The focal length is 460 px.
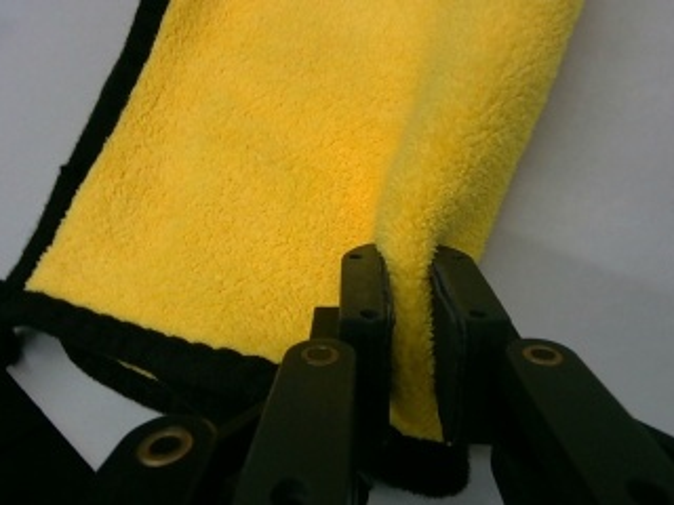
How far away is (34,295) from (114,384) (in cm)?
5.9

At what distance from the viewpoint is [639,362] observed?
10.3 centimetres

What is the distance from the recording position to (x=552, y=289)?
4.51 inches

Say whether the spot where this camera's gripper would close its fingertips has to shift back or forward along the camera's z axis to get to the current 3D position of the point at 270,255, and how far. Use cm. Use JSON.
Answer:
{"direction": "forward", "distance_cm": 2.5}

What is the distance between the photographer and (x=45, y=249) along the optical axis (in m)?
0.18

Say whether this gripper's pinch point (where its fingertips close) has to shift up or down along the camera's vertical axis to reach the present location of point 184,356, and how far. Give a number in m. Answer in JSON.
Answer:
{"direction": "down", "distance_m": 0.021}

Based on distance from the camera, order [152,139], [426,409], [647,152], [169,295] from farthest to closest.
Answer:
1. [152,139]
2. [169,295]
3. [647,152]
4. [426,409]

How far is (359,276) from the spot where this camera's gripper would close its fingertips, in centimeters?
2.0

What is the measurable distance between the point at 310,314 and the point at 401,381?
0.114 ft

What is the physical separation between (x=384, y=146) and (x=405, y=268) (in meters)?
0.05

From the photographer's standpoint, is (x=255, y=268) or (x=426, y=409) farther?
(x=255, y=268)

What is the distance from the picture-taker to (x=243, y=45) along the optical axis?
0.586 feet

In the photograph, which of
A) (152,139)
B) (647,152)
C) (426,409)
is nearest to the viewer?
(426,409)

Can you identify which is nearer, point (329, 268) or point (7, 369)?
point (329, 268)

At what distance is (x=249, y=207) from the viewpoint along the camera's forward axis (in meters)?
0.15

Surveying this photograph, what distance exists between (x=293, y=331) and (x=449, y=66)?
0.264 feet

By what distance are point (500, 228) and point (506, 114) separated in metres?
0.03

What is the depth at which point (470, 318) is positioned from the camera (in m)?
0.07

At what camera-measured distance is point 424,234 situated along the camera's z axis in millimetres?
104

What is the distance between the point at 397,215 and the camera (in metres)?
0.11

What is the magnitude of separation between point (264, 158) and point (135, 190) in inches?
2.04

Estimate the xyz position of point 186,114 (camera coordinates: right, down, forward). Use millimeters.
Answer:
(-57, -53, 177)

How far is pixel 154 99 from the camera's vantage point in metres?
0.18

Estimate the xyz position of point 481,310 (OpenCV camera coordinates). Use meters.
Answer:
(0.025, 0.010, 0.077)

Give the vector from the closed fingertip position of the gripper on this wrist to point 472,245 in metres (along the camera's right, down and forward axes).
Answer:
(0.018, -0.010, -0.002)

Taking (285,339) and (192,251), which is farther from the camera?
(192,251)

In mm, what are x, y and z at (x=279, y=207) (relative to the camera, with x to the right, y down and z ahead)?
(-18, -14, 146)
